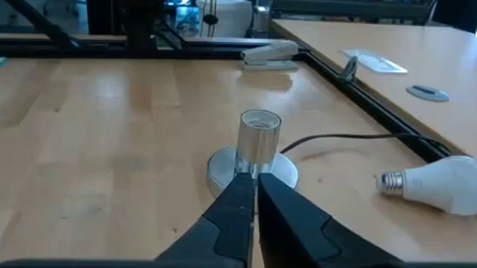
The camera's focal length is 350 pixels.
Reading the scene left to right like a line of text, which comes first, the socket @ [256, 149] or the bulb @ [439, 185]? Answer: The socket.
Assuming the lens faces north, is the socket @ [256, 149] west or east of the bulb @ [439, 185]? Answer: West.
